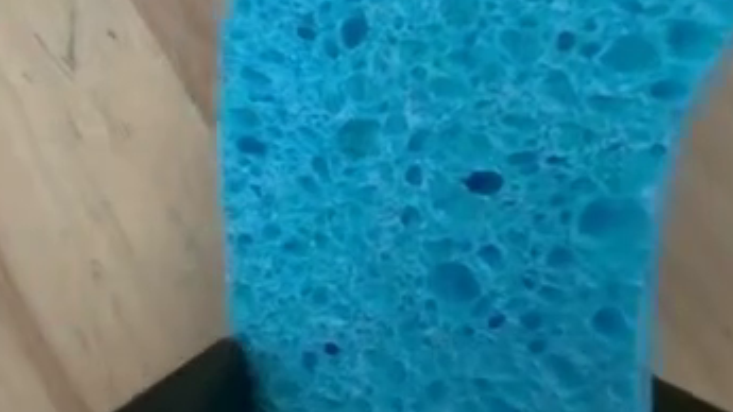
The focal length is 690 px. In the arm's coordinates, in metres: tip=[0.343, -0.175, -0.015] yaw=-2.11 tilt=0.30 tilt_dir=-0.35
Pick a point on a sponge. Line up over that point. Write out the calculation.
Sponge: at (466, 213)
Where the gripper would land: (387, 358)
Gap right in the image ≈ 0.007 m
Gap up in the image ≈ 0.023 m
Image right, in the arm's axes = (cos(yaw), sin(yaw)) = (cos(-2.11), sin(-2.11)) = (-0.513, -0.858)
Image up, in the arm's axes = (-sin(yaw), cos(yaw)) = (0.858, -0.513)
Move = gap right × image right + gap up × image up = 0.007 × (-0.513, -0.858) + 0.023 × (0.858, -0.513) = (0.016, -0.018) m
New position = tip + move = (0.343, -0.175) + (0.016, -0.018) = (0.359, -0.193) m
Length of the move = √(0.016² + (-0.018)²) = 0.024 m
Already lined up (within 0.02 m)? 0.024 ≥ 0.02, so no
